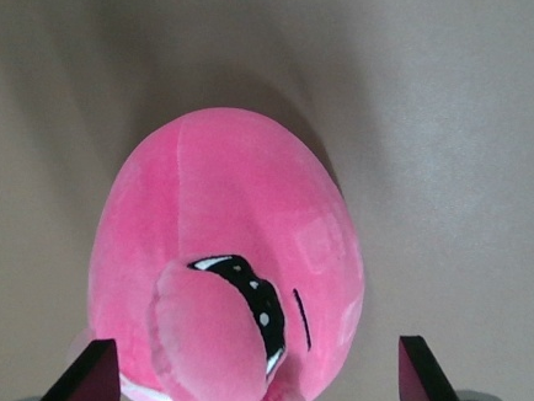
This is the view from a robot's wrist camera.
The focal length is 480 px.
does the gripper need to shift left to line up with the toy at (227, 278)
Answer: Yes
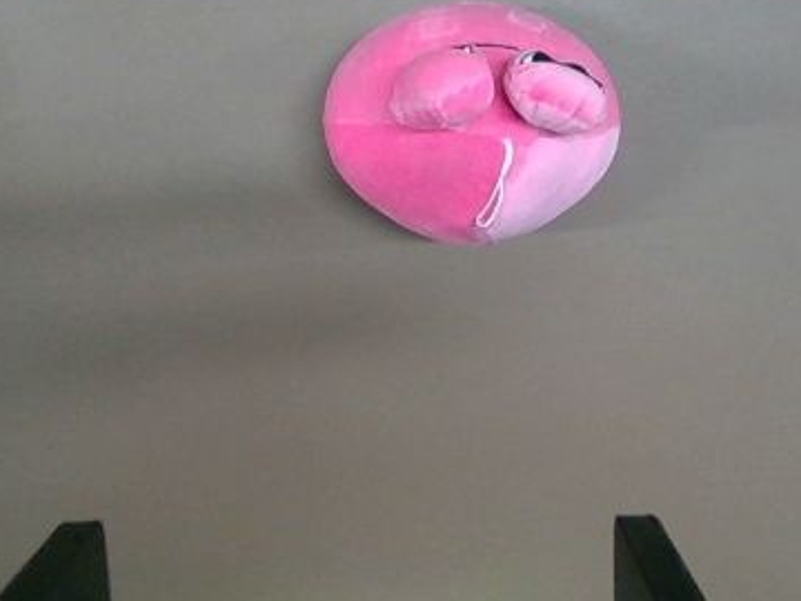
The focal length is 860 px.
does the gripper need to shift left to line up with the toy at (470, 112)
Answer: No
